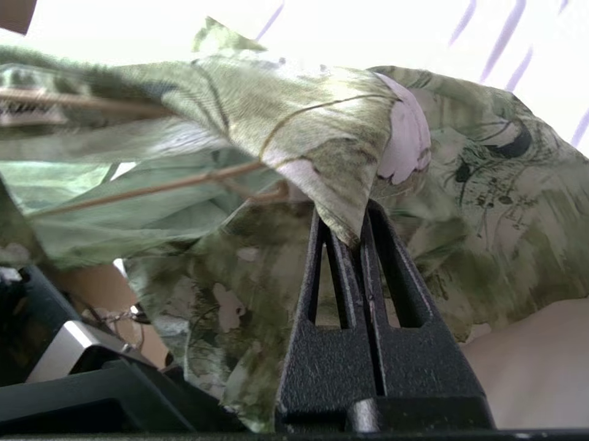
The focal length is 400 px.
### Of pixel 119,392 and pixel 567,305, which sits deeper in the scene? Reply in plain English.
Pixel 119,392 is further away.

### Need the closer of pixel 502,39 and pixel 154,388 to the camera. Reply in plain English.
Should be pixel 502,39.

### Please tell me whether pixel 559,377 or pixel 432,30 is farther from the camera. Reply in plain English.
Probably pixel 432,30.

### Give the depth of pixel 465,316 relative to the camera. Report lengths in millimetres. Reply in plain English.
That's 275 millimeters.

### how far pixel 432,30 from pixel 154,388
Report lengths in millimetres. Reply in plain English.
Around 508 millimeters, point to point.

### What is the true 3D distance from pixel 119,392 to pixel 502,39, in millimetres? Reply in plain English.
Straight line: 529 millimeters.

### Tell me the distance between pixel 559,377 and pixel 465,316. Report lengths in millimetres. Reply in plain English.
Just about 82 millimeters.

